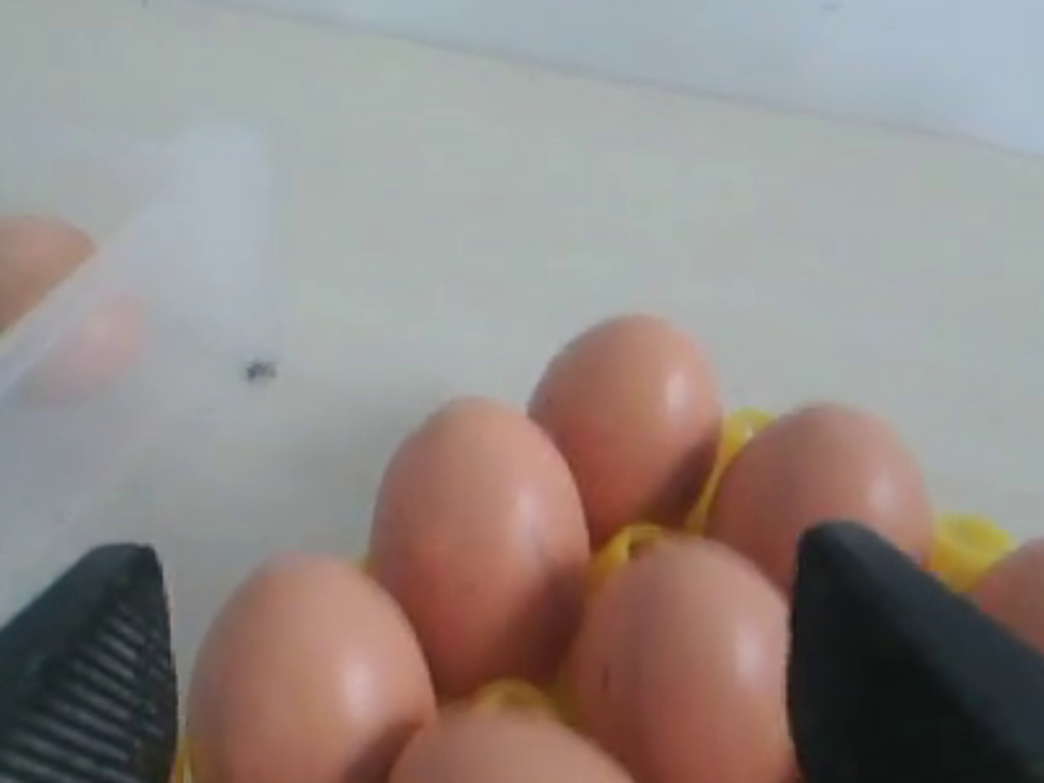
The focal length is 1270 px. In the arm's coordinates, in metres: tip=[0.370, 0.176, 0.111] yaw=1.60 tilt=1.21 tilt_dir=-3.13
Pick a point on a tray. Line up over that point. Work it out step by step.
Tray: pixel (970, 541)
Spot straight below the gripper: below the picture
Offset right in the picture ≈ 0.107 m
Offset up in the picture ≈ 0.089 m
Picture right, in the arm's axes = (cos(yaw), sin(yaw)) = (cos(1.60), sin(1.60)) = (-0.029, 1.000)
Picture up, in the arm's axes = (-sin(yaw), cos(yaw)) = (-1.000, -0.029)
Move = offset right * picture right + offset up * picture up = 0.107 * (-0.029, 1.000) + 0.089 * (-1.000, -0.029) = (-0.092, 0.104) m
Target = tip + move = (0.370, 0.176) + (-0.092, 0.104) = (0.278, 0.280) m
Length of the move = sqrt((-0.092)^2 + 0.104^2) = 0.139 m
Lined up to begin with (within 0.02 m)? 0.139 >= 0.02, so no
